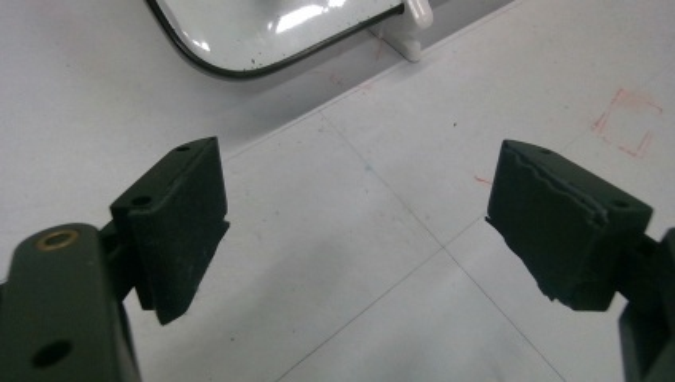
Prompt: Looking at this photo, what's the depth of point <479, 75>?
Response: 20.1 cm

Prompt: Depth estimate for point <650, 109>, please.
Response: 19.5 cm

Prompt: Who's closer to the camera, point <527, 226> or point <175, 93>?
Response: Point <527, 226>

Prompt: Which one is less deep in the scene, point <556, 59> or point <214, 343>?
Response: Point <214, 343>

